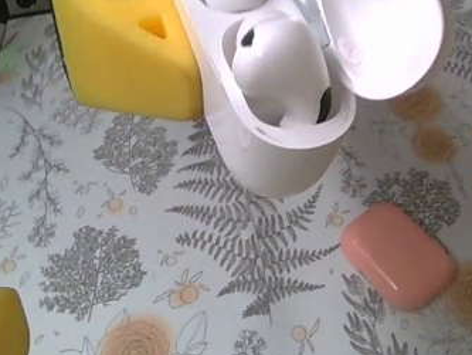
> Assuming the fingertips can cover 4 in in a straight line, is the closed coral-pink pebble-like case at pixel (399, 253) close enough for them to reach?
No.
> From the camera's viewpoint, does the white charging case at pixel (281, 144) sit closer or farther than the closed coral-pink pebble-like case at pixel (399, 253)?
Closer.
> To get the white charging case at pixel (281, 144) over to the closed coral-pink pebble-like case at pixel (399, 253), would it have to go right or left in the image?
Right.
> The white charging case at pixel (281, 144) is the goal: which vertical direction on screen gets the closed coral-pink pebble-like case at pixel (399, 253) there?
Up.
